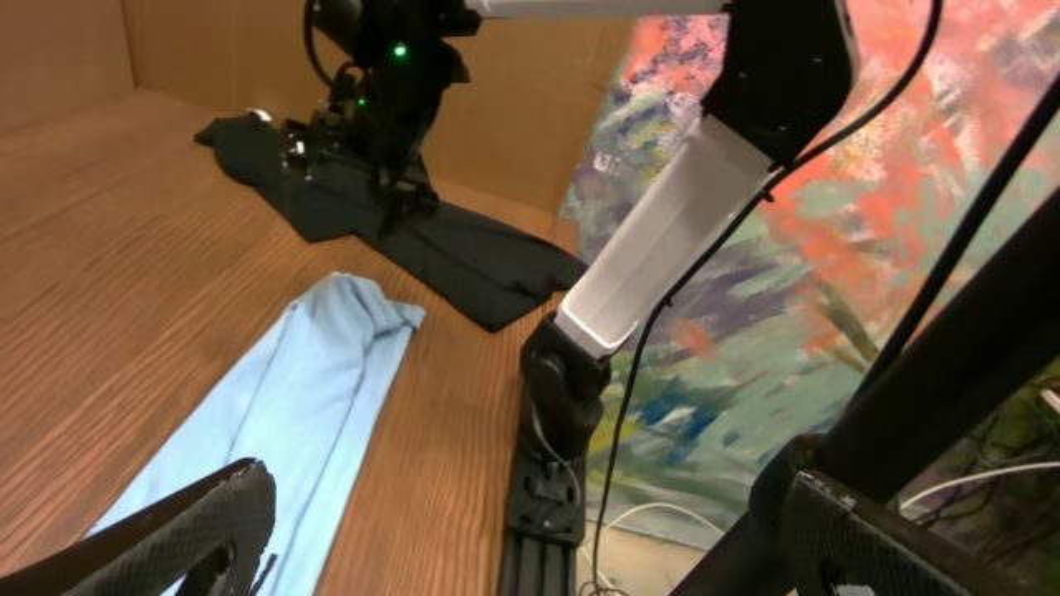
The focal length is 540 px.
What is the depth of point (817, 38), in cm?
26.0
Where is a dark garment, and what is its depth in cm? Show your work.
Position in the image: (494, 270)
Opposite edges: (215, 154), (548, 299)
Size in the image = sqrt((548 - 215)^2 + (299 - 154)^2) = 363 px
True size: about 54.1 cm
Depth = focal length * true size / size in the image = 540 * 54.1 / 363 = 80.5 cm
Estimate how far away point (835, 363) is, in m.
1.14
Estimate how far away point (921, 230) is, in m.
0.94
